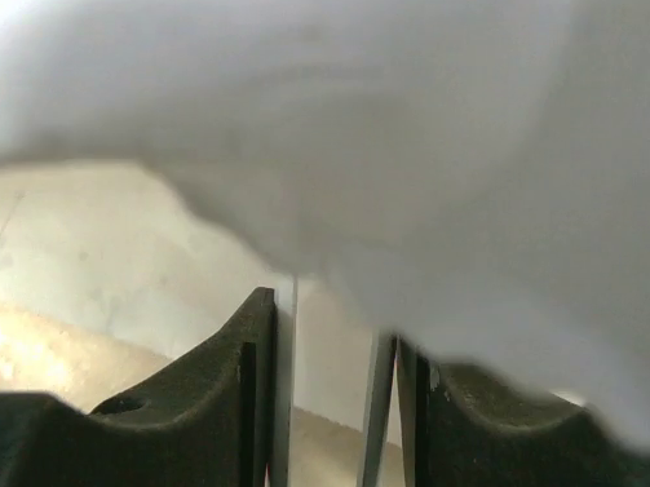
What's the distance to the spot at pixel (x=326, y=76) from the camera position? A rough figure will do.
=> 8 in
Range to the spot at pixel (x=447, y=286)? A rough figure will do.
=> 8 in
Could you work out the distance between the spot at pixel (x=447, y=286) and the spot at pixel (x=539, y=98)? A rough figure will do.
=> 3 in
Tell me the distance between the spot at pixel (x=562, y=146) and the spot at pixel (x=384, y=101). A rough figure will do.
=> 3 in
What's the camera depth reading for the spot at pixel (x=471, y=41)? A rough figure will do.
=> 8 in
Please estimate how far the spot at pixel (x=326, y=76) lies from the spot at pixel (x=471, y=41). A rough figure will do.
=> 2 in
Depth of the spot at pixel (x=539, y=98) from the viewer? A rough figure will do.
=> 8 in
